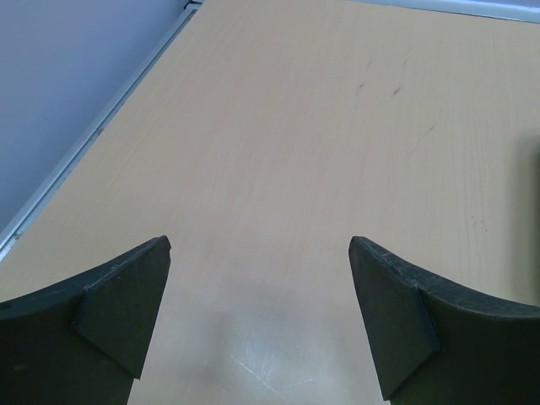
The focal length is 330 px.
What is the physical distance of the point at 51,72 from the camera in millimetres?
300

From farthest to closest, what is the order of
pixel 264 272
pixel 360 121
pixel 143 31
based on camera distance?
pixel 143 31 → pixel 360 121 → pixel 264 272

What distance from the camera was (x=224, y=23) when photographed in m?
0.396

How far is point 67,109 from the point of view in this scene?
32.2 centimetres

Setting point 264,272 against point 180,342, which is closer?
point 180,342

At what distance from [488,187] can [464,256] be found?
0.066 meters

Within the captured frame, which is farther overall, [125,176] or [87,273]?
[125,176]

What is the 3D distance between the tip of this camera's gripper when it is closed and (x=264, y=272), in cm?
8.2

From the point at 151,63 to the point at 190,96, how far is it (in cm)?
9.8

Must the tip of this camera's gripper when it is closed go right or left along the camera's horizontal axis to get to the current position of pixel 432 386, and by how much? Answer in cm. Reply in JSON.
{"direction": "right", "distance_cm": 4.3}

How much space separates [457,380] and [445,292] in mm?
21

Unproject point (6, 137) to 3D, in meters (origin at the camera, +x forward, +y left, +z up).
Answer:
(0.275, 0.224, 0.059)

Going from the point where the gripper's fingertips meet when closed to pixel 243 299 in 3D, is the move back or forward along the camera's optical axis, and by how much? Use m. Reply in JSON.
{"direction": "forward", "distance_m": 0.068}

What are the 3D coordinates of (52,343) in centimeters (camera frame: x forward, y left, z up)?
(7.1, 4.8, -3.0)

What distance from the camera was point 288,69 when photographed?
0.342 m

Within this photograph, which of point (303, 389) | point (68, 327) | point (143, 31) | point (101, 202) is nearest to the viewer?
point (68, 327)

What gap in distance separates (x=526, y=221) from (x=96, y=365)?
27.6cm

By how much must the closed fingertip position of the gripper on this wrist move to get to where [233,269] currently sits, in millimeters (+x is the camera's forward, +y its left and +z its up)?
(79, 21, -27)

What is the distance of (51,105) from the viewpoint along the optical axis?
30.8 cm

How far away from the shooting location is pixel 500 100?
302 mm

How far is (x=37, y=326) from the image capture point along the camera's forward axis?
0.218ft

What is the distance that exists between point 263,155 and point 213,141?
0.162 feet

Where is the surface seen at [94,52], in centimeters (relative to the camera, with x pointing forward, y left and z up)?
(34.1, 18.5, 16.1)

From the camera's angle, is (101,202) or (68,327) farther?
(101,202)

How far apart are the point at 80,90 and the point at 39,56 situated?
0.159ft

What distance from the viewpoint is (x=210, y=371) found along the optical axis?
19.5 cm

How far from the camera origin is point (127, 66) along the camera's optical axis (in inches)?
15.05
